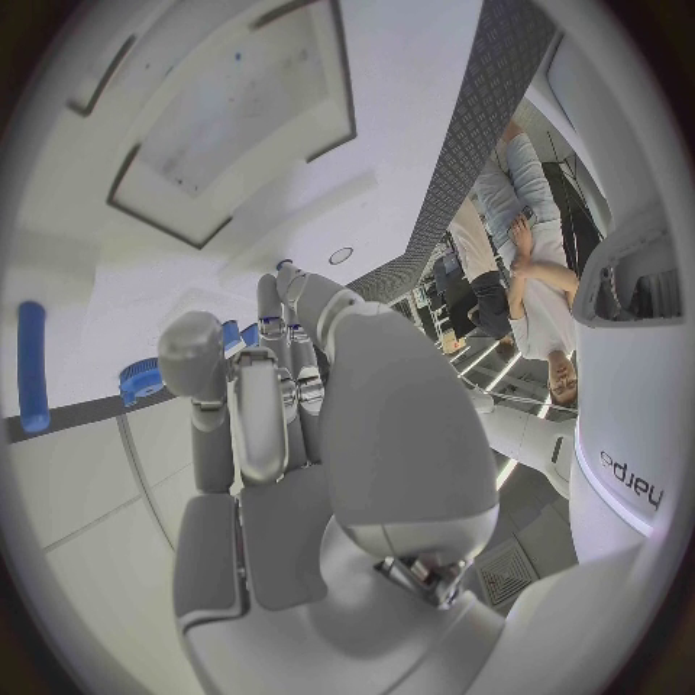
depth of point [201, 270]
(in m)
0.093
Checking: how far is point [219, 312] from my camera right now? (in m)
0.142
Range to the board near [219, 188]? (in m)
0.047
